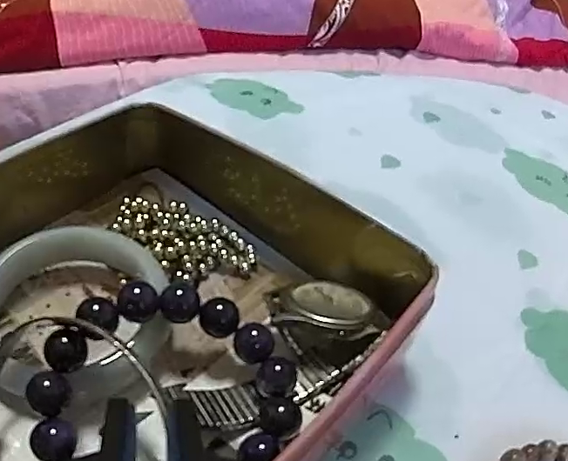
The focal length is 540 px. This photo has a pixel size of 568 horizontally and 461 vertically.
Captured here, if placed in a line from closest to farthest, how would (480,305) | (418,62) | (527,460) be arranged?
(527,460) → (480,305) → (418,62)

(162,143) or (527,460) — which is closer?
(527,460)

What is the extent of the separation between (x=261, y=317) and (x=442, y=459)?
0.084m

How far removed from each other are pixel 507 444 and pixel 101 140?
20.0 cm

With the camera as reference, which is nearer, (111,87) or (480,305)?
(480,305)

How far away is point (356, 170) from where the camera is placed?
278 millimetres

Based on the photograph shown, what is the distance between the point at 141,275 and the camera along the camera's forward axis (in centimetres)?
18.1

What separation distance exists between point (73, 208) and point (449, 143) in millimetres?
213

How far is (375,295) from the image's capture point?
19.3cm

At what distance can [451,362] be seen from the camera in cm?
19.4

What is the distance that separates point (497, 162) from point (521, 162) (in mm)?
18

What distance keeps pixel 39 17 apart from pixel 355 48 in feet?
1.544

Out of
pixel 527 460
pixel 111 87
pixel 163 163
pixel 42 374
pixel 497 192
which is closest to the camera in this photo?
pixel 42 374

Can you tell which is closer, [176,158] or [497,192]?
[176,158]

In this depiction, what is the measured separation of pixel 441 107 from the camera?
0.334 meters

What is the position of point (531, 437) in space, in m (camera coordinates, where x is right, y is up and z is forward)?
(0.095, -0.070, 0.170)

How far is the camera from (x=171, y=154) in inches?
9.24

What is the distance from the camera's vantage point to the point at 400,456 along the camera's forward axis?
0.534 feet

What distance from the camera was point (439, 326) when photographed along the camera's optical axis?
20.7 centimetres

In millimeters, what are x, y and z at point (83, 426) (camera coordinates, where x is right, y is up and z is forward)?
(-59, -60, 146)

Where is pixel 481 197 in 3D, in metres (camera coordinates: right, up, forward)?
(0.106, 0.019, 0.271)

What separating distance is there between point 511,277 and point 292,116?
0.151 m

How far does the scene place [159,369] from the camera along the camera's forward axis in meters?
0.172
